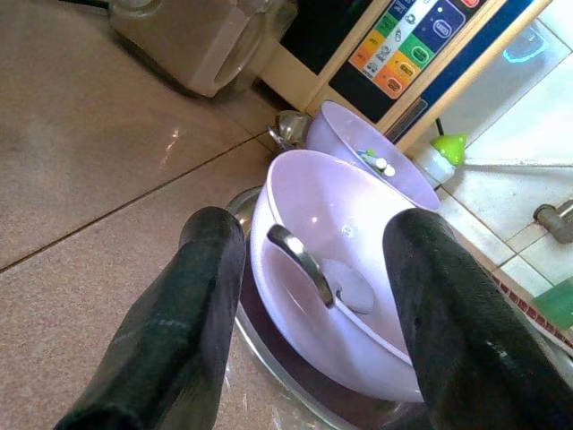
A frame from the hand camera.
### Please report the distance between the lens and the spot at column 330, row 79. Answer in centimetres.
about 39.8 centimetres

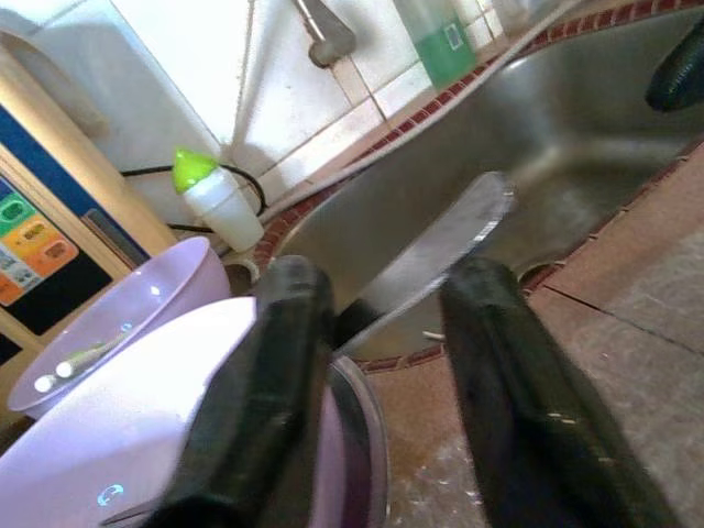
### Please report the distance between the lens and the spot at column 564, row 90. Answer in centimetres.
about 50.3 centimetres

